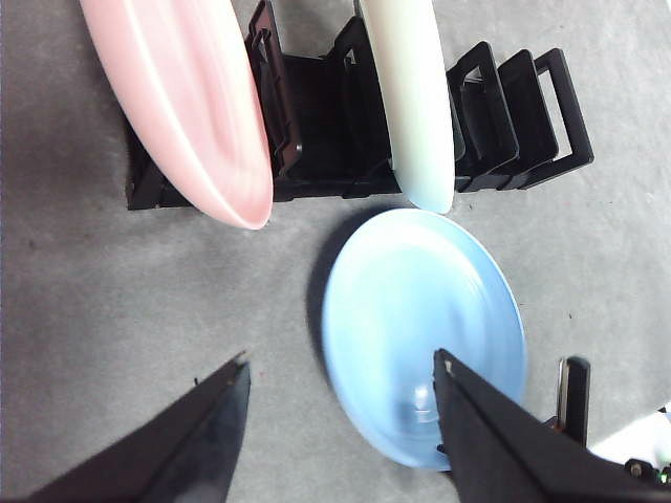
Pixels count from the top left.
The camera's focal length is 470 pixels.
point [349, 446] farther than point [16, 446] by (centimetres) ... 9.6
distance from point [593, 347] to point [40, 77] (centimetres) ... 54.4
point [593, 347] depth estimate (centimetres) ... 51.0
depth at point [40, 77] (centimetres) ... 29.3
point [16, 446] / point [448, 115] distance (centimetres) ... 28.8
